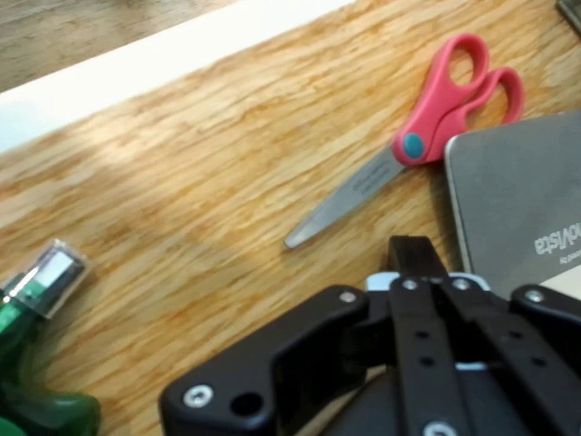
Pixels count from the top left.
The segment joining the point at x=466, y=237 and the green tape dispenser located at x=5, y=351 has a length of 0.155m.
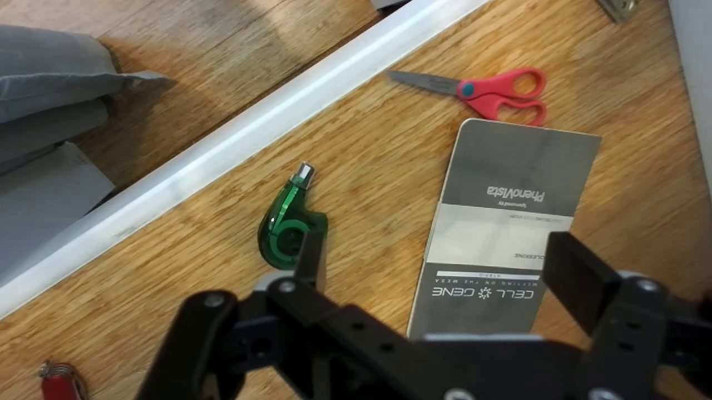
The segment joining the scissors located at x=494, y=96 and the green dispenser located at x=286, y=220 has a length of 0.182m.
